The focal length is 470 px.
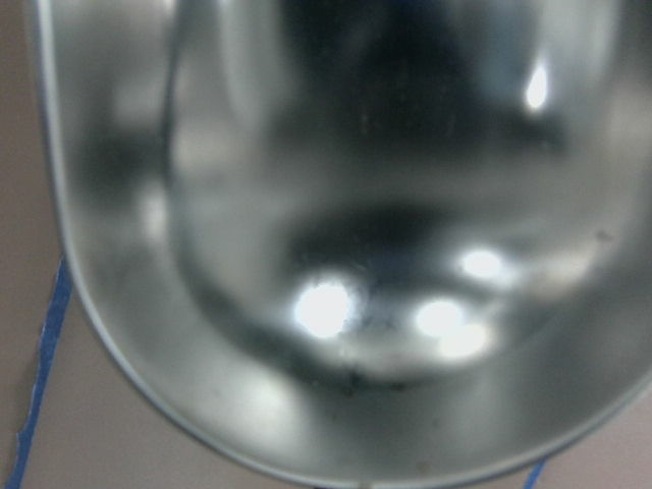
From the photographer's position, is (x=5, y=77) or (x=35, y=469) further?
(x=35, y=469)

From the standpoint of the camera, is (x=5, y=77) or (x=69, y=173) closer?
(x=69, y=173)

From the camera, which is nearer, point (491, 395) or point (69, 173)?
point (69, 173)

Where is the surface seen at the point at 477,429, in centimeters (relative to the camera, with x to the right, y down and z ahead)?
(5.2, 6.4, 16.3)

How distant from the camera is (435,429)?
164mm

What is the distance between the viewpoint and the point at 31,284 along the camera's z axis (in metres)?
0.278

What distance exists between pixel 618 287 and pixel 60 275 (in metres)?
0.287

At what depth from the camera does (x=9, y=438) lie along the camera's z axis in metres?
0.303

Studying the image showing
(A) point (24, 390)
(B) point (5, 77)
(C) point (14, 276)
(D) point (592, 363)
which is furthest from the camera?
(A) point (24, 390)

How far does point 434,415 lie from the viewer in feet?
0.551

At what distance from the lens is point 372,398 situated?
17.2 centimetres

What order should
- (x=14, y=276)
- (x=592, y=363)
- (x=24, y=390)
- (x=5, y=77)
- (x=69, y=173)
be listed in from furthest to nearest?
(x=24, y=390) > (x=14, y=276) > (x=5, y=77) > (x=592, y=363) > (x=69, y=173)

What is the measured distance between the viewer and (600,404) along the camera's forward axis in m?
0.155

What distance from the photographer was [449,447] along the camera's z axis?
158 mm

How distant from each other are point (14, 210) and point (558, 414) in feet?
0.938

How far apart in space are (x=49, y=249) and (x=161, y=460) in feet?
0.550

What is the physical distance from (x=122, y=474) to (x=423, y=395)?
25.9 cm

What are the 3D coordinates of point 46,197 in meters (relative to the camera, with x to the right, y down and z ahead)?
(-0.159, -0.026, 0.266)

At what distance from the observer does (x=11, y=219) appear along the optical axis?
265mm

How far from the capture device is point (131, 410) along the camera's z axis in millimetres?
317

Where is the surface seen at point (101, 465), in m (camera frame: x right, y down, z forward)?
(-0.155, 0.153, 0.323)

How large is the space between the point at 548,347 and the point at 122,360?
0.484ft

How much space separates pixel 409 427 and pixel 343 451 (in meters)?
0.026
